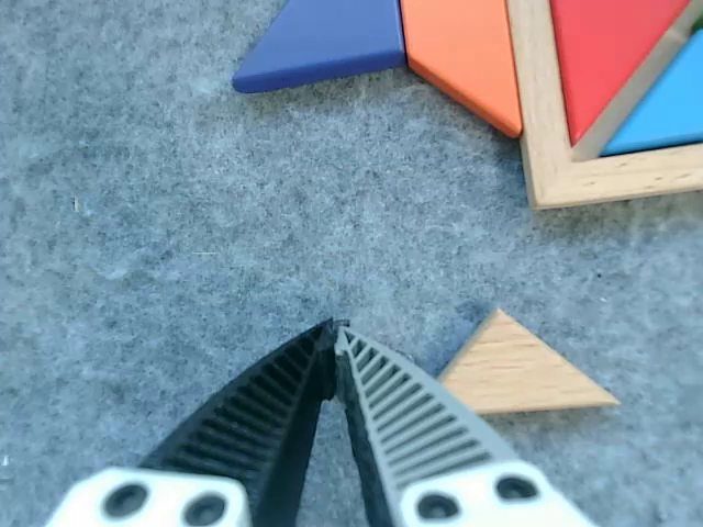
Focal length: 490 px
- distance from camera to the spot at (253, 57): 12.8 centimeters.
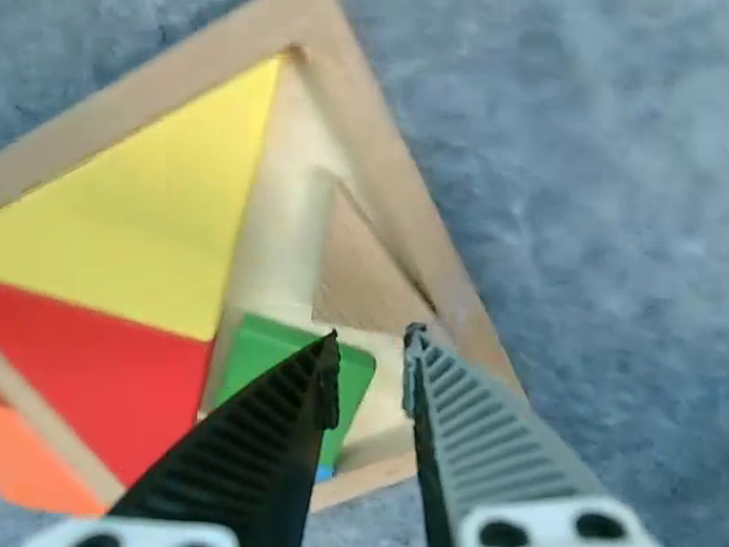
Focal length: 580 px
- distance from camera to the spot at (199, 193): 12.5 centimeters.
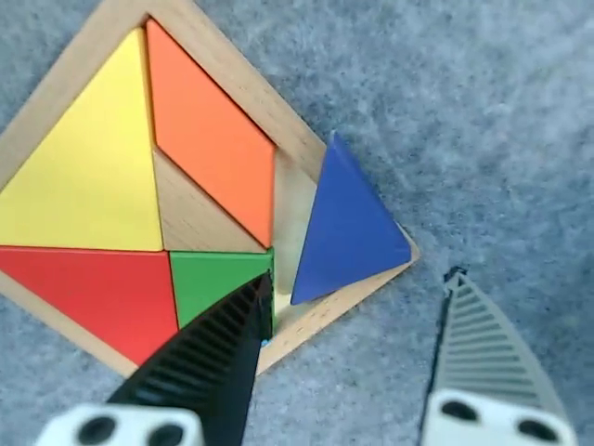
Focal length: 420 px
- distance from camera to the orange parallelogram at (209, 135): 12.4 centimeters.
